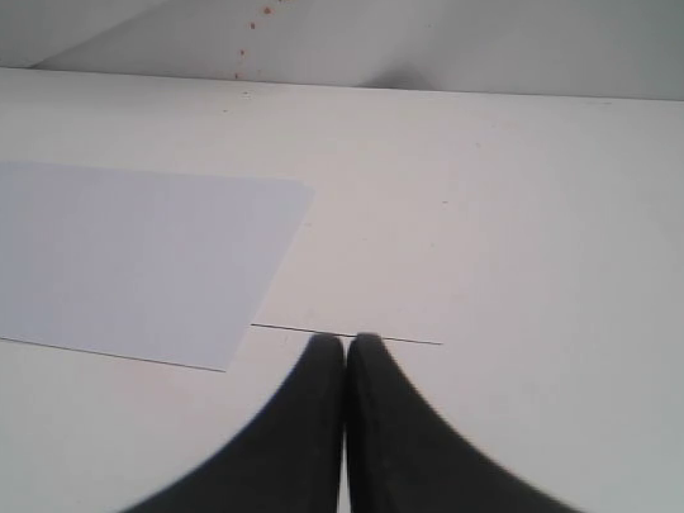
Judging by eye, the surface at 103,139 is 59 cm from the camera.
The surface at 443,183 lies at roughly 52 cm from the camera.
The real-world distance between the surface at 641,56 and the surface at 635,390 is approximately 42 cm.
Of the pair the surface at 435,57 and the surface at 585,445, the one farther out is the surface at 435,57.
Taking depth into account, the surface at 310,34 and the surface at 103,139 are 24 cm apart.
Measured from the camera, the farther of the surface at 635,390 and the surface at 310,34 is the surface at 310,34.
The camera's distance to the surface at 641,56 comes out to 63 cm.
